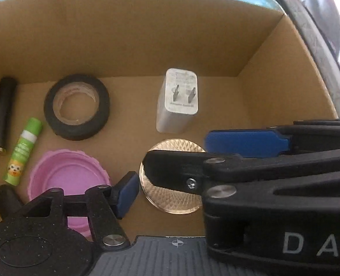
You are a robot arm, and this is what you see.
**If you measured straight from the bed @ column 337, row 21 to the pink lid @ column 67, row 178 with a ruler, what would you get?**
57.6cm

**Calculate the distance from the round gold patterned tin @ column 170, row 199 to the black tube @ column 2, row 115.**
17.6cm

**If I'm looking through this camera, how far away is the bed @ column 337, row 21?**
33.3cm

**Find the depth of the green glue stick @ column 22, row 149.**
16.3cm

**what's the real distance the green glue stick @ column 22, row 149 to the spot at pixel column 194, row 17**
18.7cm

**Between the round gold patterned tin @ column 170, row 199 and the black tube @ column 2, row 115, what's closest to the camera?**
The round gold patterned tin

